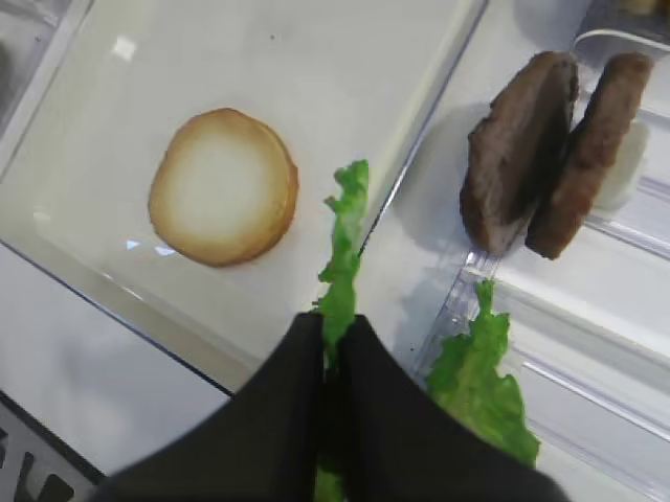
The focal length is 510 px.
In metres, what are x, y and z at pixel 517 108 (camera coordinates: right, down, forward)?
(0.068, -0.048, 0.194)

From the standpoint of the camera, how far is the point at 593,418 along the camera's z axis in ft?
0.826

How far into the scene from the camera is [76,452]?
13.10 inches

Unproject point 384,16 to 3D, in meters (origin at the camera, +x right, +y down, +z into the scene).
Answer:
(0.028, -0.133, 0.313)

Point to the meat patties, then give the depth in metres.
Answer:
(545, 153), 0.225 metres

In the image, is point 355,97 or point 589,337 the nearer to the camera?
point 589,337

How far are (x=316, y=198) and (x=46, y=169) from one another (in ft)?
0.678

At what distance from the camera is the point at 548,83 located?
7.84 inches

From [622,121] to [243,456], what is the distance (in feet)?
0.578

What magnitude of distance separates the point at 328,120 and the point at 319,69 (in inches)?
1.36

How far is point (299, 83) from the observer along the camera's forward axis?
0.322 m

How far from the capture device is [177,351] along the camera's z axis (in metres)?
0.311

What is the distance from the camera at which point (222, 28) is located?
34.5 cm

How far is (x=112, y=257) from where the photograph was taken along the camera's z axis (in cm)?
34.4

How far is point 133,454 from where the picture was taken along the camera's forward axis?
317 mm

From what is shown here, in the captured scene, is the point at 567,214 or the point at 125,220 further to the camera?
the point at 125,220

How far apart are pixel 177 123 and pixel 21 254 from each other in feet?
0.438

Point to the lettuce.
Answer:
[347,235]

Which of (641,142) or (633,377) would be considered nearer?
(641,142)
